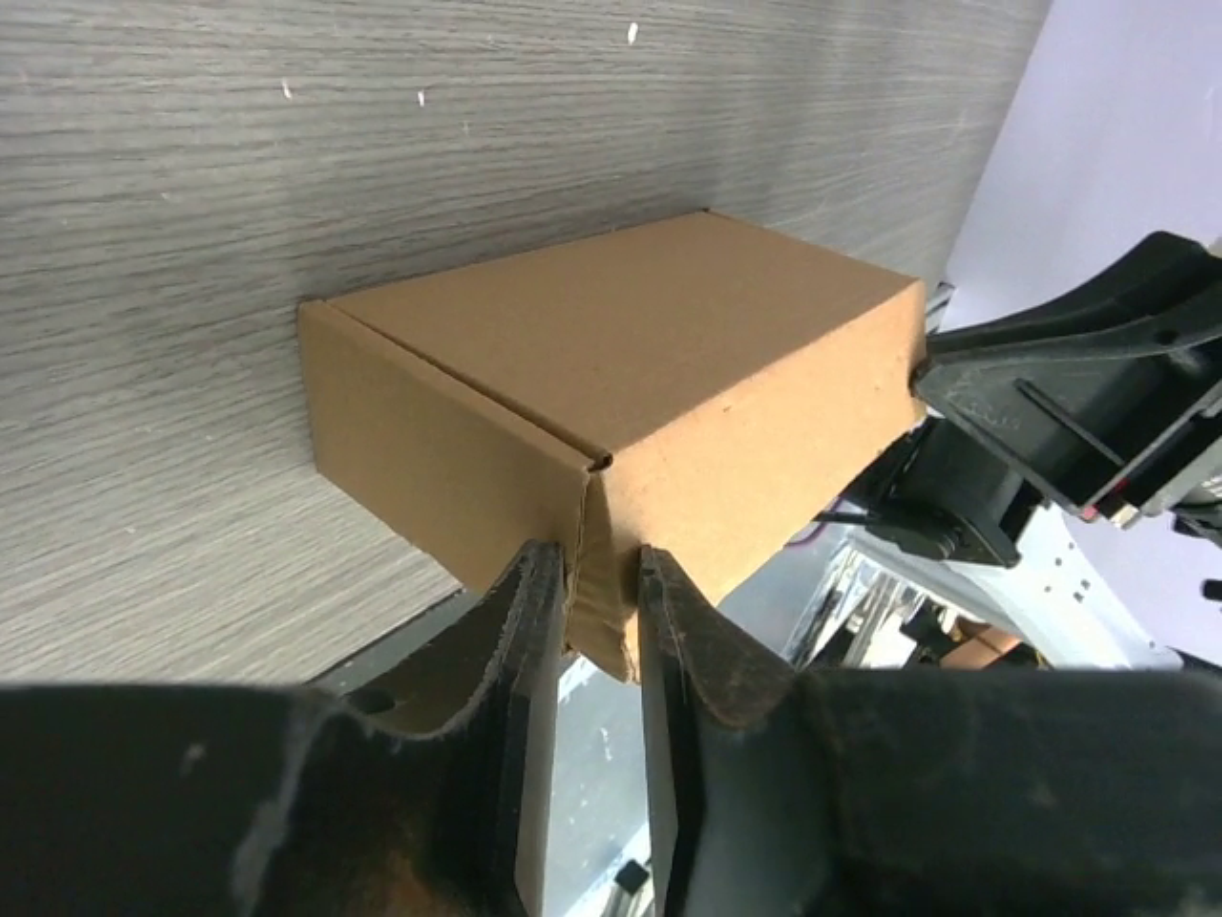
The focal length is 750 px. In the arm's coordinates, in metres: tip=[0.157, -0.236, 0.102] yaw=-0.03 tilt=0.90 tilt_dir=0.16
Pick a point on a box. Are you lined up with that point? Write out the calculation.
Box: pixel (680, 383)
Spot straight below the gripper: (596, 554)
Gap right in the picture ≈ 0.035 m
Gap up in the picture ≈ 0.018 m
Picture right, in the arm's axes = (cos(yaw), sin(yaw)) = (cos(-0.03), sin(-0.03)) = (1.000, -0.030)
Picture up, in the arm's axes = (-sin(yaw), cos(yaw)) = (0.030, 1.000)
Move = gap right * picture right + gap up * picture up = 0.035 * (1.000, -0.030) + 0.018 * (0.030, 1.000) = (0.036, 0.017) m
Target = tip + move = (0.157, -0.236) + (0.036, 0.017) = (0.193, -0.219) m
Length of the move = sqrt(0.036^2 + 0.017^2) = 0.040 m
Lined up (within 0.02 m)? 0.040 >= 0.02, so no
